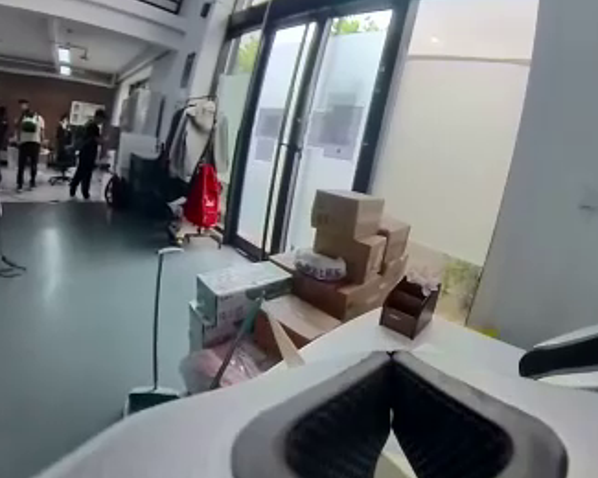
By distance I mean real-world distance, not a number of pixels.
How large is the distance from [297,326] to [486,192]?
1.212 m

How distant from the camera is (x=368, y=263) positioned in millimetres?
1122

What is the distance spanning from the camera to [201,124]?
260.9 centimetres

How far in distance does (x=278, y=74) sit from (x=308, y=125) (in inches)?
29.80

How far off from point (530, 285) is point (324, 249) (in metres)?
0.929

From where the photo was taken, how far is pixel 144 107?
152.18 inches

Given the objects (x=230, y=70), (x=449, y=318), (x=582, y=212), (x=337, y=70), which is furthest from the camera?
(x=230, y=70)

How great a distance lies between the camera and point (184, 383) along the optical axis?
0.945 m

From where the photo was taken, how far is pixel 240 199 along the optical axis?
9.951 ft

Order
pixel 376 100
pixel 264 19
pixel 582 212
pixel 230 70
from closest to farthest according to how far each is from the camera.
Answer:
pixel 582 212, pixel 376 100, pixel 264 19, pixel 230 70

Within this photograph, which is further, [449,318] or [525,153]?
[449,318]

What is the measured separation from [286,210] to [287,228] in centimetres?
17.1

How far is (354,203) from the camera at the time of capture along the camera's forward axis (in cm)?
107.0

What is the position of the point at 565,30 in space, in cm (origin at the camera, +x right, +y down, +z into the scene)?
(110.5, -94.5, 64.9)

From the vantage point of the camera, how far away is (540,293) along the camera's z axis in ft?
2.908

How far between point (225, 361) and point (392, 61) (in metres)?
1.921

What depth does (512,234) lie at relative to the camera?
96.1cm

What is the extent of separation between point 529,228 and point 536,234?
1.59 inches

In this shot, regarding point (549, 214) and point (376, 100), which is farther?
point (376, 100)

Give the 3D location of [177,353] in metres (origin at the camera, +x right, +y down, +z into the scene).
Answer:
(-0.687, 0.625, 1.522)

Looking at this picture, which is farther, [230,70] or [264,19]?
[230,70]

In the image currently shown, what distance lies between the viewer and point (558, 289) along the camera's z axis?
2.712 feet

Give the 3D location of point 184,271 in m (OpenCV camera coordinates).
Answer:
(-0.973, 0.275, 2.426)
